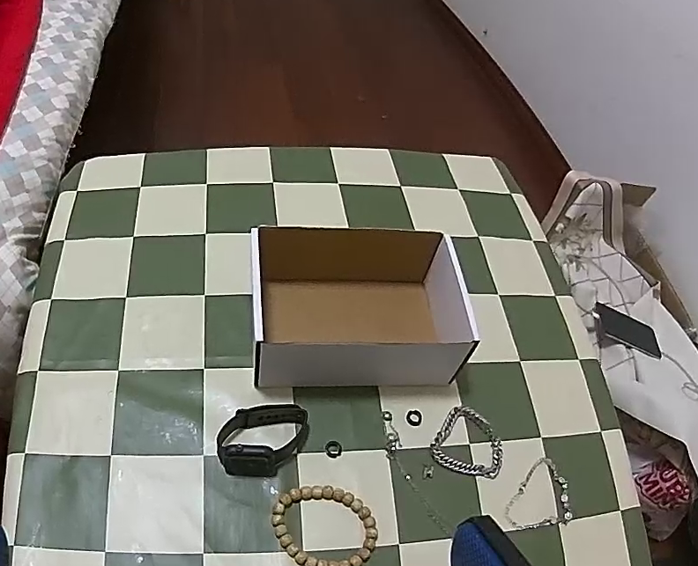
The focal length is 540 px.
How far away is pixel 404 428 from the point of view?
451 mm

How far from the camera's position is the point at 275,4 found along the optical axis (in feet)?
6.568

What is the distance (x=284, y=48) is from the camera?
1.743 m

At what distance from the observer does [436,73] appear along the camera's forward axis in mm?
1799

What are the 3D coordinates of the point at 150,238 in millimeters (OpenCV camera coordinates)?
(-204, -49, 534)

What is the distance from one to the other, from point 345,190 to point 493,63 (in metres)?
1.434

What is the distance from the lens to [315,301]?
515 mm

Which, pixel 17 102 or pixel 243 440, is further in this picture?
pixel 17 102

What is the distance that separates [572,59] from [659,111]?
15.01 inches

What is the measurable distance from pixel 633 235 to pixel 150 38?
1640mm

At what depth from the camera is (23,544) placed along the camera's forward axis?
32.2cm

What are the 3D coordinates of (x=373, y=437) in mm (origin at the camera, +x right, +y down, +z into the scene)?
(23, 127, 440)

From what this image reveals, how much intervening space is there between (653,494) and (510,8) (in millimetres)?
1496

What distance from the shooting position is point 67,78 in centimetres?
73.2

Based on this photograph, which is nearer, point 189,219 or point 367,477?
point 367,477

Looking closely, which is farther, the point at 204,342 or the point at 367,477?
the point at 204,342

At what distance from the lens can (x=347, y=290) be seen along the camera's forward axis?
1.740 ft

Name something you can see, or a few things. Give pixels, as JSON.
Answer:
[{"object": "beaded bracelet", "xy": [323, 526]}]
